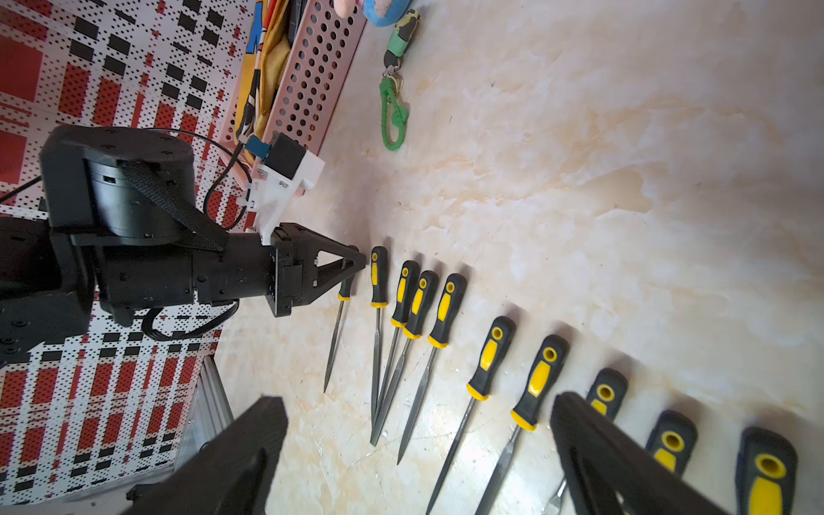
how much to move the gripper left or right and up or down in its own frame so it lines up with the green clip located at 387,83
3.4 centimeters to the left, 10.4 centimeters up
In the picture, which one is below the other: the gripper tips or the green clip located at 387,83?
the gripper tips
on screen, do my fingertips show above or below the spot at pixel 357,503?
above
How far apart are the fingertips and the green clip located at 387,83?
35.2 centimeters
